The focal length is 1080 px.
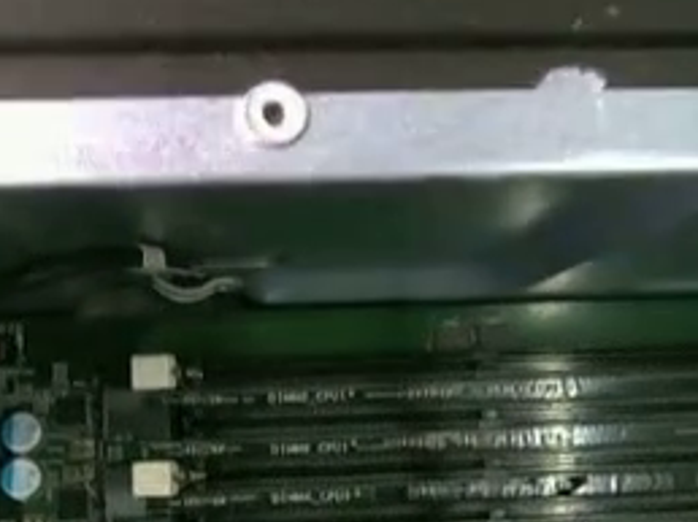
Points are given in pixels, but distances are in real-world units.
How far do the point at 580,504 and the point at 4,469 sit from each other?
0.120 m

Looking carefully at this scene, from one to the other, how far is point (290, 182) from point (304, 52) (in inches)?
0.40

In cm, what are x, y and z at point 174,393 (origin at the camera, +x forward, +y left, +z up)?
(21.7, 3.6, -2.7)

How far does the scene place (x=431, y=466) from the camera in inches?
9.08

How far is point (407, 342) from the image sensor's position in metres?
0.234

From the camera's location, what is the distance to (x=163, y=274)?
7.80 inches

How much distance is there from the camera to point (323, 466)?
0.743ft

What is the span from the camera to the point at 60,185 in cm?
7.7

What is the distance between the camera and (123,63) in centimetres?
7.9

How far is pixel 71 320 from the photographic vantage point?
0.223 meters

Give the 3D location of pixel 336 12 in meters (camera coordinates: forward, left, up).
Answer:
(0.082, 0.001, 0.019)

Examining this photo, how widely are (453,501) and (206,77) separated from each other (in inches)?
6.56

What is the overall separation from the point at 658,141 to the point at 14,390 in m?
0.165

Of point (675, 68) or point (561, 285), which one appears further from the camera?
point (561, 285)

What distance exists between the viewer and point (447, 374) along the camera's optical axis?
0.769ft

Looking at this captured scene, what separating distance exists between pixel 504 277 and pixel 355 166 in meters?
0.147

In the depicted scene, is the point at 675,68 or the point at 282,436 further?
the point at 282,436

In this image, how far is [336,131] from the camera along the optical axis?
0.267 feet

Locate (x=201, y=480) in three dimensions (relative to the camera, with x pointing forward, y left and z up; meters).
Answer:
(0.218, 0.030, -0.045)

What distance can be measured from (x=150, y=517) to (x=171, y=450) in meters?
0.017
